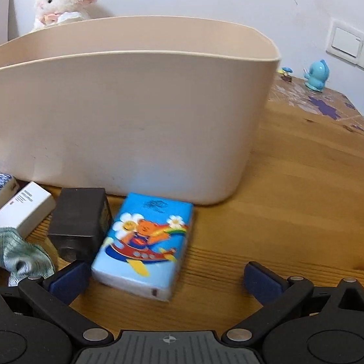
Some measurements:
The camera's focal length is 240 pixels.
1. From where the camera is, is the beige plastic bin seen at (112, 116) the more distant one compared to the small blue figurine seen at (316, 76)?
No
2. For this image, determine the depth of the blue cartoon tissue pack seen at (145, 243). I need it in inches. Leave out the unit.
5
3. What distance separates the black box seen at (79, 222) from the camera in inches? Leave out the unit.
5
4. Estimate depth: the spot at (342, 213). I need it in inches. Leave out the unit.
8
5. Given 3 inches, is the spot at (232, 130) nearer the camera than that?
No
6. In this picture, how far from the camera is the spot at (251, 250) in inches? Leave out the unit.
6
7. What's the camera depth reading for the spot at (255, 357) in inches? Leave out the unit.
2
